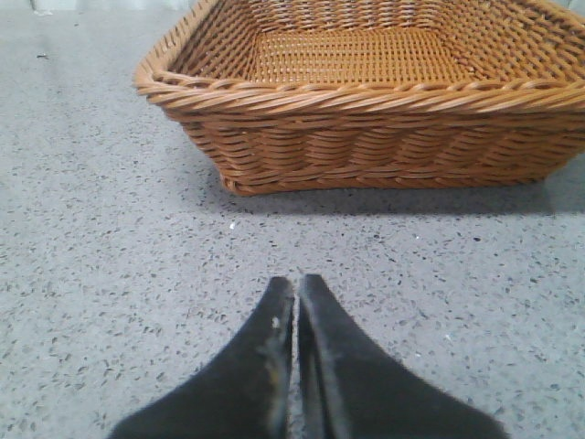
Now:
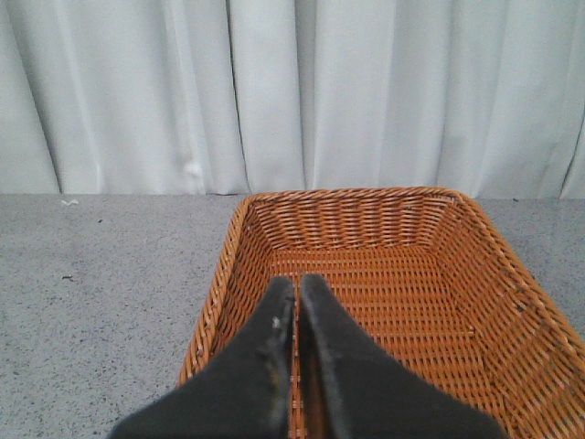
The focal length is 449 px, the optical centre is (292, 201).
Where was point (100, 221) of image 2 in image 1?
[76, 25]
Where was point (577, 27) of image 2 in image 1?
out of view
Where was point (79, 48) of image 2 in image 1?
out of view
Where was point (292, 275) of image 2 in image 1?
[283, 48]
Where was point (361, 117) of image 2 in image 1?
out of view
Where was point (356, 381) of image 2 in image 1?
on the gripper
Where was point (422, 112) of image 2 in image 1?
out of view
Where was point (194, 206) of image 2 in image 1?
[177, 16]
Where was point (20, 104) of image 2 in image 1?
out of view
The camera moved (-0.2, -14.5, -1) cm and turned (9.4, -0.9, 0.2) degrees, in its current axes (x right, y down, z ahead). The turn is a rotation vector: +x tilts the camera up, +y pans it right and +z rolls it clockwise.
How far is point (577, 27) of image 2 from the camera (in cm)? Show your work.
Match in image 1: out of view, so can't triangulate
Depth ≈ 51.4 cm
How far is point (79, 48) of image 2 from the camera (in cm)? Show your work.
Match in image 1: out of view, so can't triangulate
Depth ≈ 58.0 cm
